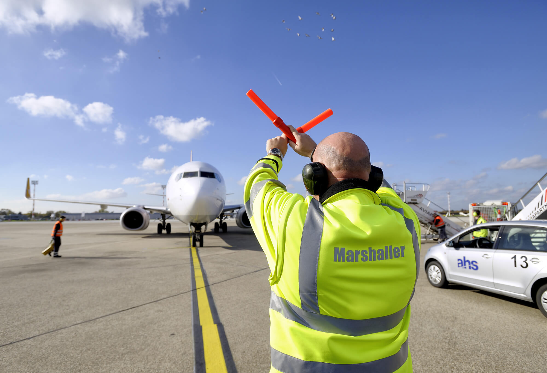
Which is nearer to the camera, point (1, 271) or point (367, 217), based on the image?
point (367, 217)

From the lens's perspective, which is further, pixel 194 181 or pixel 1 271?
pixel 194 181

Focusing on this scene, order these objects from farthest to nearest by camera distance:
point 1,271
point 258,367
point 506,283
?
point 1,271, point 506,283, point 258,367

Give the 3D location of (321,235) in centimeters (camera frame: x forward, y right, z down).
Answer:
(112, 19, 19)

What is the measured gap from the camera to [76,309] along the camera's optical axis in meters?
4.40

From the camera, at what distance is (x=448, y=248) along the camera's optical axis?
5992mm

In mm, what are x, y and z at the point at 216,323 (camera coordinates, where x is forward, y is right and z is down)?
(3836, -759, 1818)

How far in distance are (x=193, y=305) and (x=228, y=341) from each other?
1.46 m

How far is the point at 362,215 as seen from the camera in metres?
1.12

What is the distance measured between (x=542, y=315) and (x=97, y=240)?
16584 millimetres

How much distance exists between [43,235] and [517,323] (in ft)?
74.2

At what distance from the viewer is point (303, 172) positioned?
132cm

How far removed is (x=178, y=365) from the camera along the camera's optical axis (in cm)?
285

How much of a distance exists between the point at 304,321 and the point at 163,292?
15.7 ft

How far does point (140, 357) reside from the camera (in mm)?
2996

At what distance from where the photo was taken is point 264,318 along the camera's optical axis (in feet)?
13.2

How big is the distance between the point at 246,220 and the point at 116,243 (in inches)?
273

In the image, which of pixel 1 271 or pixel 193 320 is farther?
pixel 1 271

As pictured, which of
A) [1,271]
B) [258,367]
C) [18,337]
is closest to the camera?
[258,367]

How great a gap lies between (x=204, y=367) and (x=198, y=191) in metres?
8.36

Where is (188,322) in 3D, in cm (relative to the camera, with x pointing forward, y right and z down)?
(390, -115, 183)

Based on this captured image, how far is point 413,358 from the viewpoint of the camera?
3.04 m

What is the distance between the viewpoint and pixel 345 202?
116cm
